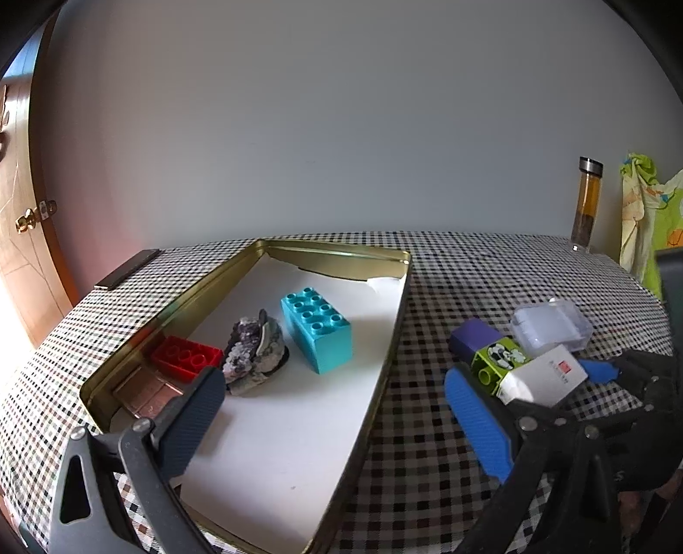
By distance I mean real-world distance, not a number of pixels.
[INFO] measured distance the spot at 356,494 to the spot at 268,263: 28.0 cm
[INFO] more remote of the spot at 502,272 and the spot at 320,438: the spot at 502,272
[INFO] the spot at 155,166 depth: 45.6 cm
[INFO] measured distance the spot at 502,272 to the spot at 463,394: 32.5 cm
